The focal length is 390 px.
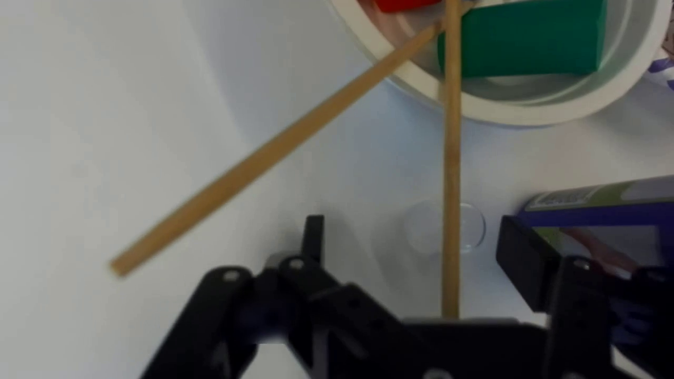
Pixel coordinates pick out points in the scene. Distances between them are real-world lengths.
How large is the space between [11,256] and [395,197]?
0.162 m

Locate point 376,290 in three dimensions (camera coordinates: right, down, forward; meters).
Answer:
(0.018, 0.047, 0.182)

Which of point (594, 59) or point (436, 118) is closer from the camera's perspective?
point (594, 59)

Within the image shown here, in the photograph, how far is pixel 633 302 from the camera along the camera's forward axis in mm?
112

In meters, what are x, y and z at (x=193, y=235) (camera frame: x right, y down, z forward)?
(-0.063, 0.019, 0.167)

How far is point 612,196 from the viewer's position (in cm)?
15.0

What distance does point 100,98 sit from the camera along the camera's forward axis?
164 millimetres

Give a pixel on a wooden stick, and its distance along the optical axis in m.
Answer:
(451,158), 0.125 m

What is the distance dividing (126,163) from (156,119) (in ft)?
0.075

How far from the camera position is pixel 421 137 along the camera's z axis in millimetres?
195

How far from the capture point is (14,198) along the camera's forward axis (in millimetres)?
154

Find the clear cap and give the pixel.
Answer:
[427, 227]

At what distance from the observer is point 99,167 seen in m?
0.162

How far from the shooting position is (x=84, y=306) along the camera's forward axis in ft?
0.510

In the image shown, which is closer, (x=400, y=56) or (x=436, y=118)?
(x=400, y=56)

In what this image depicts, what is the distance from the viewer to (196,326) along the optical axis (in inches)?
3.60

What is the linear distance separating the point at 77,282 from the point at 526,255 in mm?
174

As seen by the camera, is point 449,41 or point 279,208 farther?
point 279,208

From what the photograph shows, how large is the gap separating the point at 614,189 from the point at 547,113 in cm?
4.5
